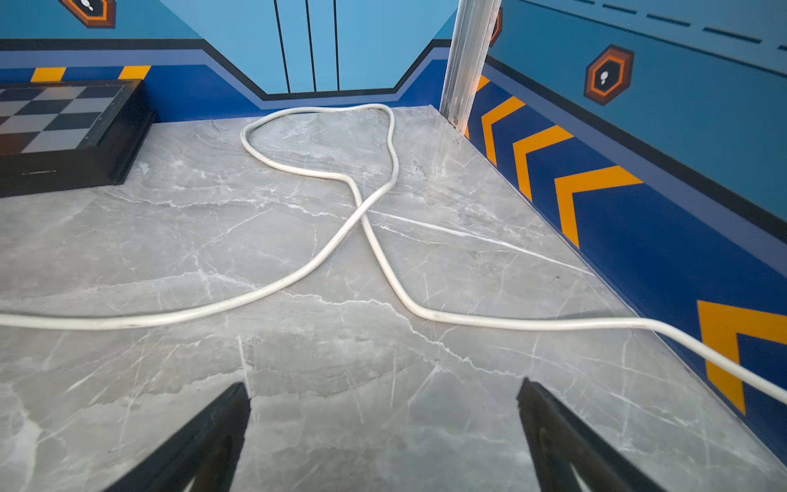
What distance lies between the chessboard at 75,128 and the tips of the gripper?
Around 14.2 inches

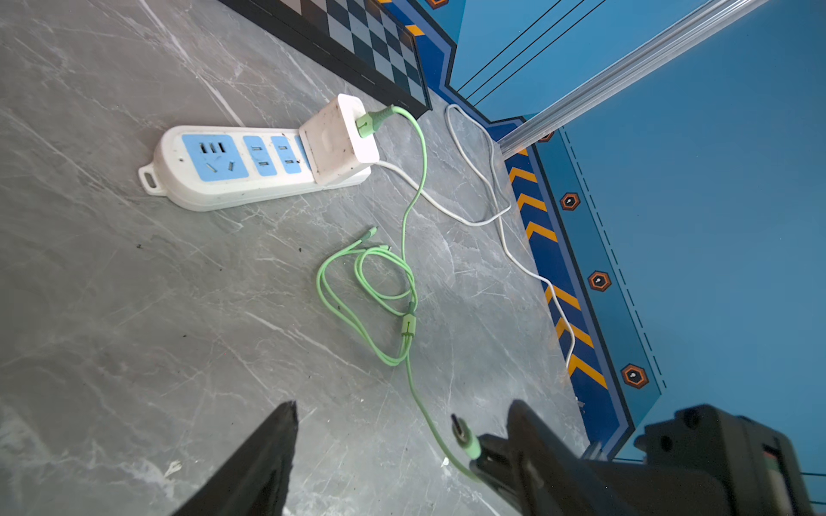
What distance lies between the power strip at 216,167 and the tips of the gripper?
Around 8.1 inches

